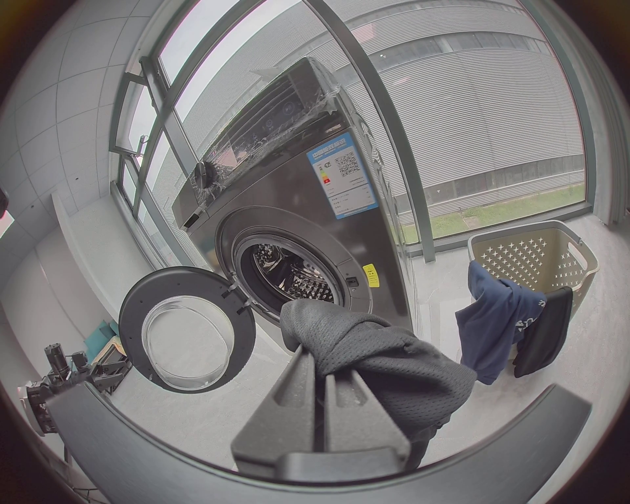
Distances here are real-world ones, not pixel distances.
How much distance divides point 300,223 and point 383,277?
0.180 m

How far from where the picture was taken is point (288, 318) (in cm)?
10.4

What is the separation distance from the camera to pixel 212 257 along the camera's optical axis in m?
0.506

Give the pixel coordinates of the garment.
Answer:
[374,355]

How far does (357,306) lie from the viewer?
371 mm

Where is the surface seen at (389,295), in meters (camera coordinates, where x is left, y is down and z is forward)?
(-0.145, 0.084, 0.310)

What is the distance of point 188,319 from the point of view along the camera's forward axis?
1.358ft

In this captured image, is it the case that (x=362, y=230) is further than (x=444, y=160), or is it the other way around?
(x=444, y=160)

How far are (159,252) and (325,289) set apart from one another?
3.986m

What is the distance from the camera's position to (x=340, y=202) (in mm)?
247

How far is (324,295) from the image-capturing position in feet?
1.881

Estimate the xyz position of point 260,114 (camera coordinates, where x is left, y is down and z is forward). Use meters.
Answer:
(0.082, -0.206, 0.206)

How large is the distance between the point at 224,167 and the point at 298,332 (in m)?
0.322

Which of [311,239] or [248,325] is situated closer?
[311,239]

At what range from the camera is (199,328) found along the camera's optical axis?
433mm

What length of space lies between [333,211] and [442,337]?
656 millimetres

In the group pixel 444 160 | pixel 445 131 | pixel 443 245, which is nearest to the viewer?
pixel 445 131

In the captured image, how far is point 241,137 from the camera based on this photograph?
0.777 feet
